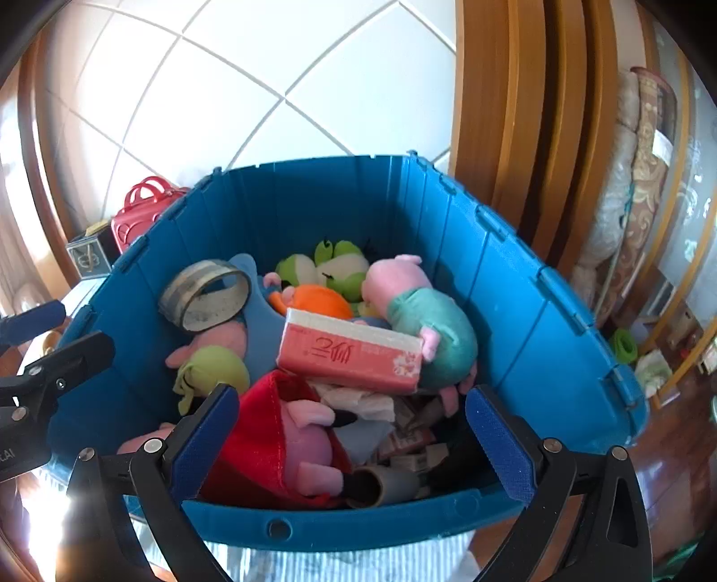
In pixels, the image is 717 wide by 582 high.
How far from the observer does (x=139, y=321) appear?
21.4 cm

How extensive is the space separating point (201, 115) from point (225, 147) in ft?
0.460

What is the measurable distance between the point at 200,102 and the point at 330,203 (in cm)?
54.8

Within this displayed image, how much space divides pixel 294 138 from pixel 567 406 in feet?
2.547

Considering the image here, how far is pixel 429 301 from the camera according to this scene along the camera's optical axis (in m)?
0.254

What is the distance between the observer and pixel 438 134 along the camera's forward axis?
579mm

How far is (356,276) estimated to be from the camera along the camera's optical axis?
51.2cm

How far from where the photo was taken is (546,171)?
0.498 metres

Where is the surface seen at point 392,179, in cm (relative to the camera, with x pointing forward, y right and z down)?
(51.0, 7.4, -24.7)

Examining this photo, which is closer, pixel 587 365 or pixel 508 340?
pixel 587 365

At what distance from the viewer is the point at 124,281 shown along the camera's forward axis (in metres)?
0.196

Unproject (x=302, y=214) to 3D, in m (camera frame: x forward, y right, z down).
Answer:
(0.547, -0.110, -0.185)

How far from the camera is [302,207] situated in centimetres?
53.7

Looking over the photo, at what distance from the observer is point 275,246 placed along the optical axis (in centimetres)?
58.0

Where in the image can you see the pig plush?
[278,443]

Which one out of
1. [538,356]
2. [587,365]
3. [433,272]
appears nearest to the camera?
[587,365]

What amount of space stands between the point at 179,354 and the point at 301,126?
24.85 inches

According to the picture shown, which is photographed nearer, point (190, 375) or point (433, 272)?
point (190, 375)

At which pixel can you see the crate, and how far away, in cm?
(493, 223), 23.0 cm

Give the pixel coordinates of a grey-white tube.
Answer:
[381,486]
